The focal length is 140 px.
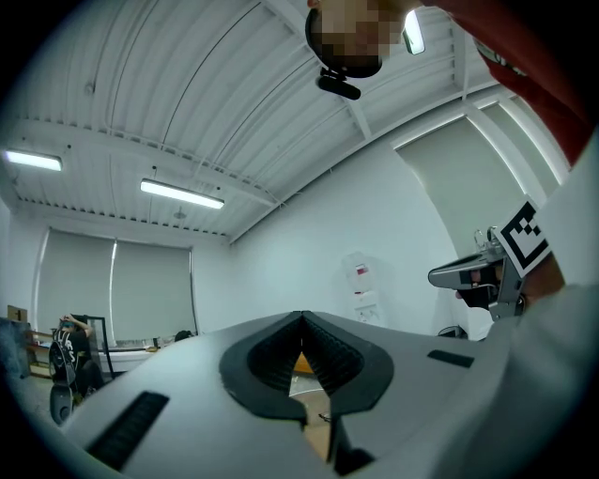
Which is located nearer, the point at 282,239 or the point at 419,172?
the point at 419,172

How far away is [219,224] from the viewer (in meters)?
3.275

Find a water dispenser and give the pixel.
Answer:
[364, 285]

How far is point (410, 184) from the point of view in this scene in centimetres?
142.7

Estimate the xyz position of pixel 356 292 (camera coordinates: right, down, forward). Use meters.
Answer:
(0.632, 0.591, 1.460)

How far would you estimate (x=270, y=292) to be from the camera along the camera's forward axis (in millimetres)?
2656

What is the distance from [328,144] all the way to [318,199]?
90.5 centimetres

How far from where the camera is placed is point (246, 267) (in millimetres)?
3148

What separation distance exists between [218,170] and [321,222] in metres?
1.780

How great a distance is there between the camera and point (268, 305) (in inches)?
105.45

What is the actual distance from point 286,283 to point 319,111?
2.670 m

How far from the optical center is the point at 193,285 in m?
2.706

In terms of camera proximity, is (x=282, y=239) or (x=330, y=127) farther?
(x=282, y=239)

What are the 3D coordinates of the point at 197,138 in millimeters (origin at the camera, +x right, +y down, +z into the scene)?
(-1250, -1246, 1297)

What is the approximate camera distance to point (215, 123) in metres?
1.235

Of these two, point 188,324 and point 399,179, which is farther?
point 188,324

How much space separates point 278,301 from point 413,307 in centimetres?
216.3

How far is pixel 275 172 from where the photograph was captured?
2306 millimetres
